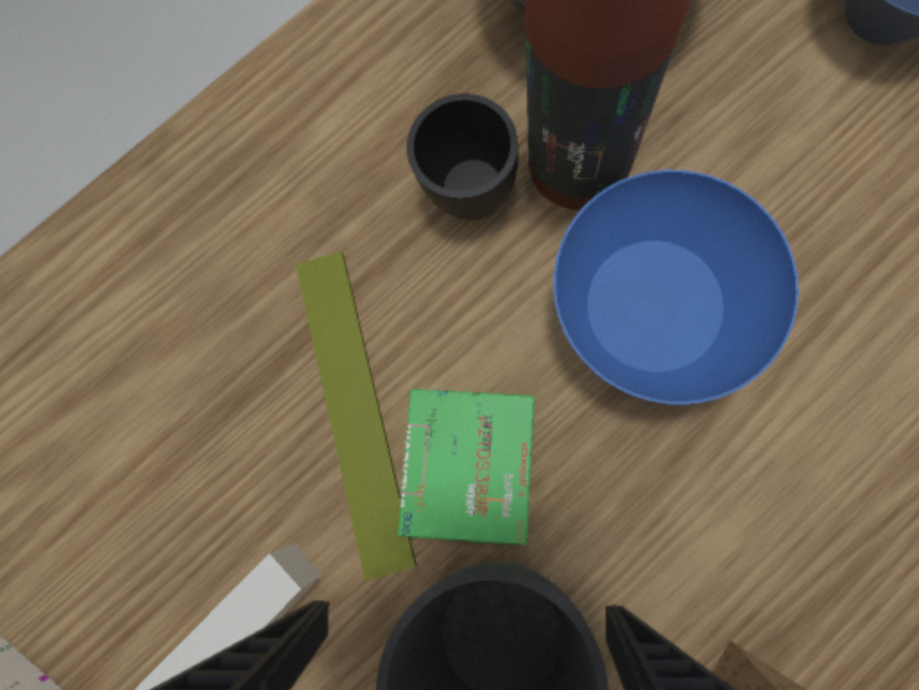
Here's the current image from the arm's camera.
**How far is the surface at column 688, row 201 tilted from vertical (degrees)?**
about 23°

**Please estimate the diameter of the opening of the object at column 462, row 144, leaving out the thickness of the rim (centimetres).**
about 4.5 centimetres

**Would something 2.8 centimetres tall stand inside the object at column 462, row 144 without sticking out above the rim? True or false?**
true

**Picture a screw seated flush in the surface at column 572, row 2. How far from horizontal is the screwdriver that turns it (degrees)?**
about 24°

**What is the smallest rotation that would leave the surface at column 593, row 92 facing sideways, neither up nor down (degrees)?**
about 0°

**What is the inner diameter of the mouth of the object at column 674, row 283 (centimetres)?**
about 10.5 centimetres

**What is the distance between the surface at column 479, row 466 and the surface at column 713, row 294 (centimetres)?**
about 14.8 centimetres

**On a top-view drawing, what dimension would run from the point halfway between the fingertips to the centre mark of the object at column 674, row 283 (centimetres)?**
about 14.4 centimetres

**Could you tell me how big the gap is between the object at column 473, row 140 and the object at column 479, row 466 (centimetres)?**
about 8.7 centimetres

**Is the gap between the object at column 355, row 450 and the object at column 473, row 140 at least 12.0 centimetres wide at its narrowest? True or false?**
false

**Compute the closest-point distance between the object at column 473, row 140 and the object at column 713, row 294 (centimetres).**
about 3.7 centimetres

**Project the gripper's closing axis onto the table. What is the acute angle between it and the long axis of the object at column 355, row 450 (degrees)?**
about 74°

